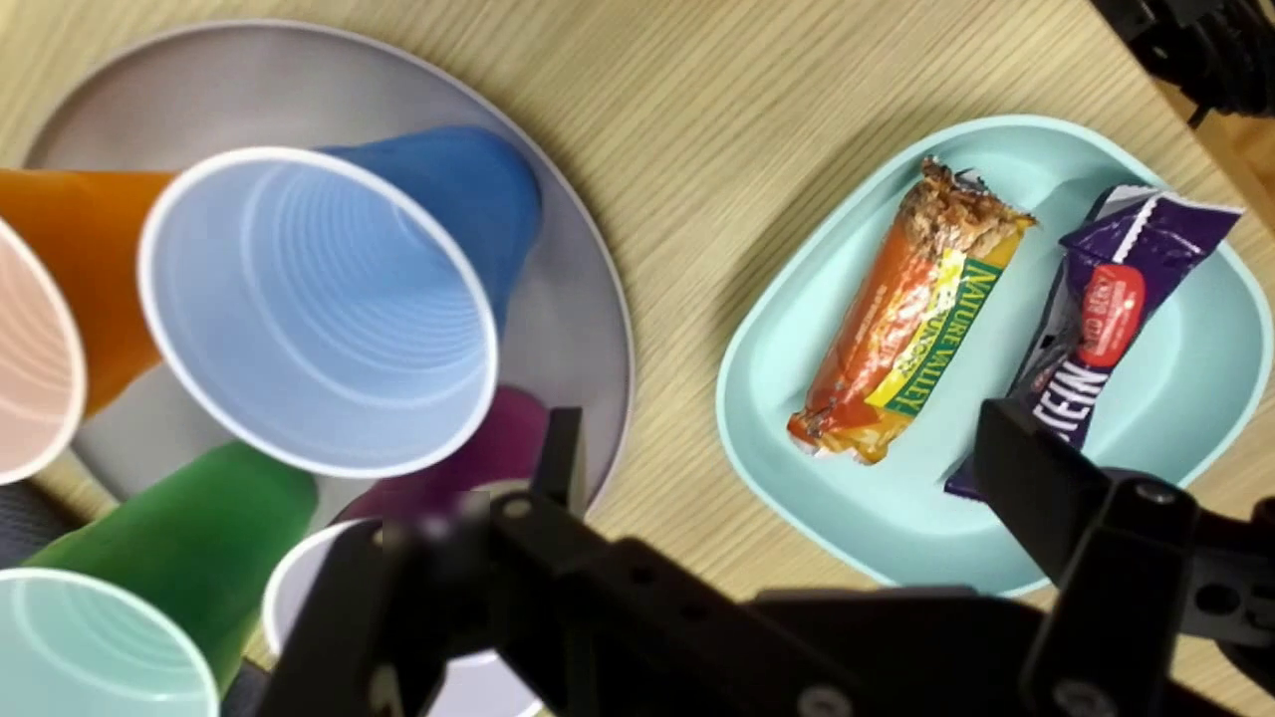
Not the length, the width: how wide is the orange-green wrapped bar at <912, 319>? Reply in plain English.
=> The orange-green wrapped bar at <912, 319> has a width of 43 millimetres.
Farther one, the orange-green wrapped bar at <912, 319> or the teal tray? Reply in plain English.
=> Comparing how far the orange-green wrapped bar at <912, 319> and the teal tray are from the camera, the farther is the teal tray.
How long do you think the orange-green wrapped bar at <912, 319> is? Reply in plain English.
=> The overall length of the orange-green wrapped bar at <912, 319> works out to 117 millimetres.
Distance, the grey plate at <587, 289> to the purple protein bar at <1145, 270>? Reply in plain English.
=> The distance from the grey plate to the purple protein bar at <1145, 270> is 204 millimetres.
